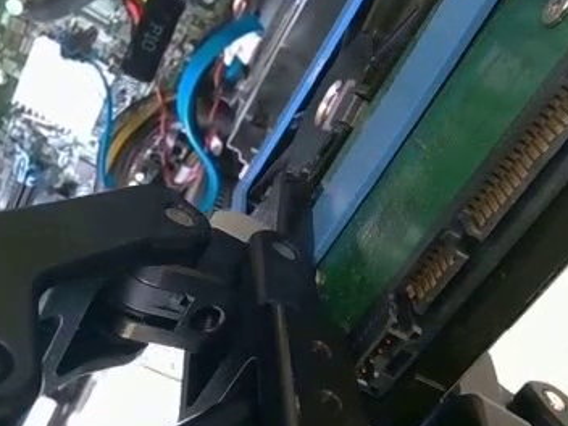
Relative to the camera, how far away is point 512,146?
0.315 ft

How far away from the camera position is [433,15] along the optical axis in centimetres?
13.5

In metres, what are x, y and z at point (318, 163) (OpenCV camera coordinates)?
(0.009, -0.012, 0.162)

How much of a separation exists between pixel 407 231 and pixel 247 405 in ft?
0.144

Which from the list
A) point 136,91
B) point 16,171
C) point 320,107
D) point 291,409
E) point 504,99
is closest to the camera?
point 291,409

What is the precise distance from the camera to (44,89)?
0.366m

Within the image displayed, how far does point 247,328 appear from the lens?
0.097m

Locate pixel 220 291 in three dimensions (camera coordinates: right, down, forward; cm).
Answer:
(-1.1, 1.4, 11.2)

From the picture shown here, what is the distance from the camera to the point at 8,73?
368 millimetres

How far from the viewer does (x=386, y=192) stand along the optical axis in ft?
0.407

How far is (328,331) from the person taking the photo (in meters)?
0.097

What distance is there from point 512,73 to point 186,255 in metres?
0.061

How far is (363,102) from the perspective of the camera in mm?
158

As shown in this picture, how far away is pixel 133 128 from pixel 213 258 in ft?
0.696

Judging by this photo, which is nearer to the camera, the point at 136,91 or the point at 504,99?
the point at 504,99

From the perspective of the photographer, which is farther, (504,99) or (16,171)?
(16,171)

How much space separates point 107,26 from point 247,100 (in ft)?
0.489

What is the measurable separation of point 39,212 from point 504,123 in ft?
0.232

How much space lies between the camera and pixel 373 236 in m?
0.121

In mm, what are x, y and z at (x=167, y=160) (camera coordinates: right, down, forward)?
(-62, -27, 347)

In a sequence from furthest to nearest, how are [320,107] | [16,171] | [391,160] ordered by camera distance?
[16,171] → [320,107] → [391,160]

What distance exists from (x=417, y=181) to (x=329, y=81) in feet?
0.246

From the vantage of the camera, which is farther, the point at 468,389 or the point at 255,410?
the point at 468,389
